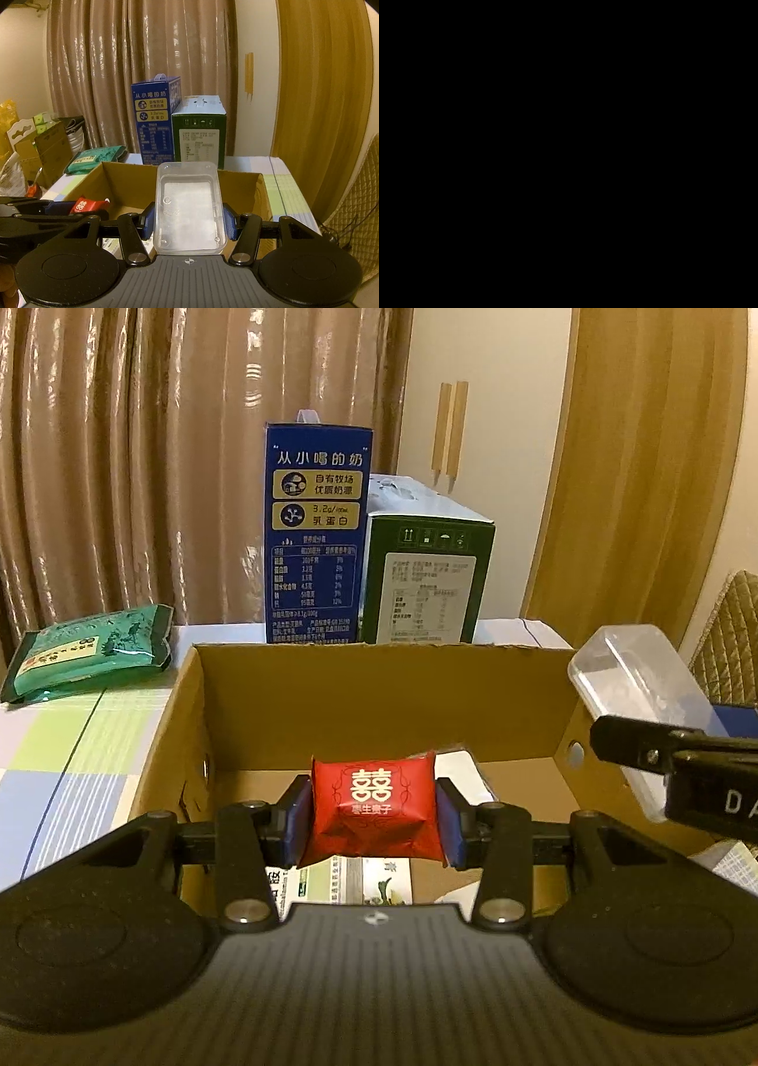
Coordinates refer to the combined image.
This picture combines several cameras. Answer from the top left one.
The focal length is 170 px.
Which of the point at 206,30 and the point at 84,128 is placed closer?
the point at 206,30

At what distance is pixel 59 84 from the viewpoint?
4.378 ft

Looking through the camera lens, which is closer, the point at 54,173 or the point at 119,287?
the point at 119,287

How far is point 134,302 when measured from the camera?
0.035m

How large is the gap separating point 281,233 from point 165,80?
38.4 cm

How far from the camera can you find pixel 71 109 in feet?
4.795

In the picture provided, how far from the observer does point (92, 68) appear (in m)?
1.201

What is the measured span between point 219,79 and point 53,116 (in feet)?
4.395

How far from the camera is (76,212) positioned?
0.164 m

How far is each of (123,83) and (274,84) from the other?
3.924 feet

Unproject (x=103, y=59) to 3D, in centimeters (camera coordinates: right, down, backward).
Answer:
(-72.3, -87.5, -116.7)

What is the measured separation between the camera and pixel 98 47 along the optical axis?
111.0cm

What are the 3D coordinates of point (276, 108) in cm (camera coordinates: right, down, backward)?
(29.3, -18.5, -52.4)

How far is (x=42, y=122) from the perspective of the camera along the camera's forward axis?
3.283 feet

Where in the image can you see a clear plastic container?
(188, 208)

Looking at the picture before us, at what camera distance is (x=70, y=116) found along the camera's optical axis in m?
1.504

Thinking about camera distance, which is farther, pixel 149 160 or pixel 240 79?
pixel 240 79

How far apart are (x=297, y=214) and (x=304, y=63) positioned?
0.468 metres
